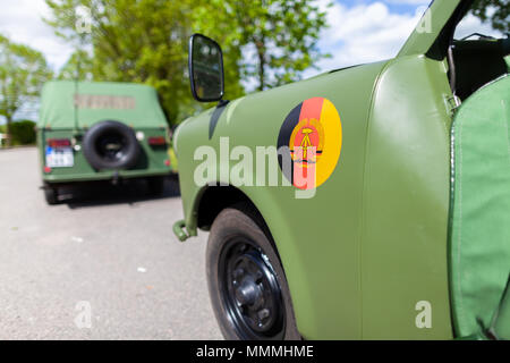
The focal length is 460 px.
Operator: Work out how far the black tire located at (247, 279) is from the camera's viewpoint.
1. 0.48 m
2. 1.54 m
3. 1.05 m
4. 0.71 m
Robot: 2.
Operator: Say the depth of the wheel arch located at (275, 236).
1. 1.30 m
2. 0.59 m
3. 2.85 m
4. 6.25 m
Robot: 1.
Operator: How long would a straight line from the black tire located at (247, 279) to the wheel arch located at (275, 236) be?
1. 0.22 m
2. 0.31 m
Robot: 2.
